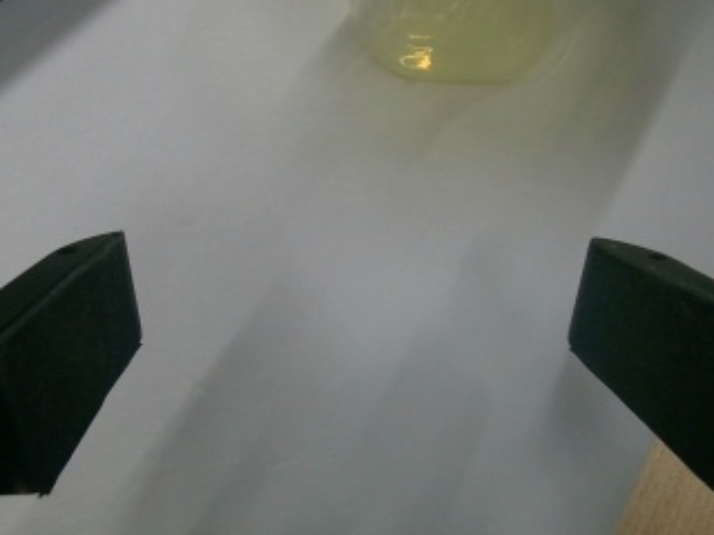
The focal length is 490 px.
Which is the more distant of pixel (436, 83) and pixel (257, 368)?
pixel (436, 83)
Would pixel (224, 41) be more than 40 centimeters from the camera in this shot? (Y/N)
N
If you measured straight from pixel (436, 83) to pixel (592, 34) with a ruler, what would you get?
6 centimeters
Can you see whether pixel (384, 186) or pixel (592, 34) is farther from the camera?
pixel (592, 34)
